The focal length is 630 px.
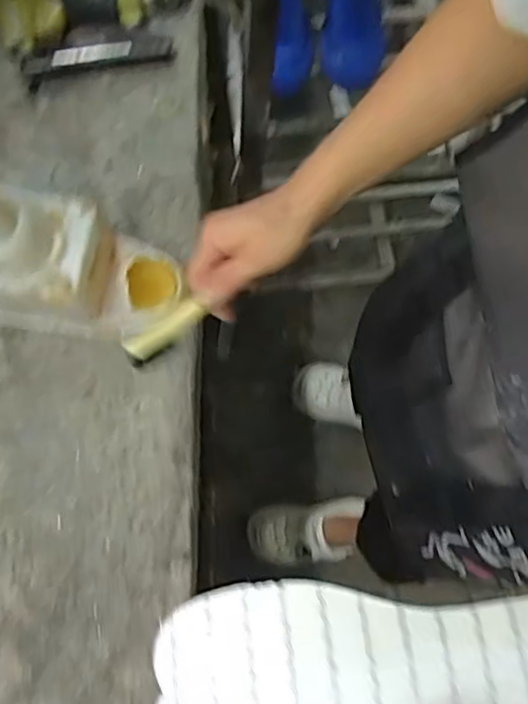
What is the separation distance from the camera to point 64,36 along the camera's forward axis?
733 millimetres

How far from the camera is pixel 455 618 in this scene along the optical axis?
13.99 inches

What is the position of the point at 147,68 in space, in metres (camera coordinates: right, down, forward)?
(-0.138, -0.332, 0.746)

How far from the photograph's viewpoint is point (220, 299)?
48.8 cm

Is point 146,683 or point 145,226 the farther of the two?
point 145,226

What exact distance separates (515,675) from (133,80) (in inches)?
27.44

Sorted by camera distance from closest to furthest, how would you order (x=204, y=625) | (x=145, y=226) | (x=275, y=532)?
(x=204, y=625)
(x=145, y=226)
(x=275, y=532)

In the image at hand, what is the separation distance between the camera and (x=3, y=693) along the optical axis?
1.939 ft

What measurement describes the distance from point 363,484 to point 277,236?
967mm

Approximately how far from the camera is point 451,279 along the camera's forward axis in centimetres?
48.7

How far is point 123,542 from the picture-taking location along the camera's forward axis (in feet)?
2.118

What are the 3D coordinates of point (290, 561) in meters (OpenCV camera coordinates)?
(0.049, 0.409, 1.230)

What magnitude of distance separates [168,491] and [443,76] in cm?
45.4

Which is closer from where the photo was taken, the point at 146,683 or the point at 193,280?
the point at 193,280

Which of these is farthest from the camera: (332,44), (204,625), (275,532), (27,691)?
(275,532)

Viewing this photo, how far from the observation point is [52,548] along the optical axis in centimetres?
63.9

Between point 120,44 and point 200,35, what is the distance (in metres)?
0.098

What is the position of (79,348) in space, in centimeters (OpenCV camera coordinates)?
(-20.0, -0.3, 67.7)

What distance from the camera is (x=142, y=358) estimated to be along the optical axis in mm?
470

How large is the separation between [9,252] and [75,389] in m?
0.169

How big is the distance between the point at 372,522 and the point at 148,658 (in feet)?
1.493

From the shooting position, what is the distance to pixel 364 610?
0.347 m

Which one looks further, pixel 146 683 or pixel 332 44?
pixel 332 44
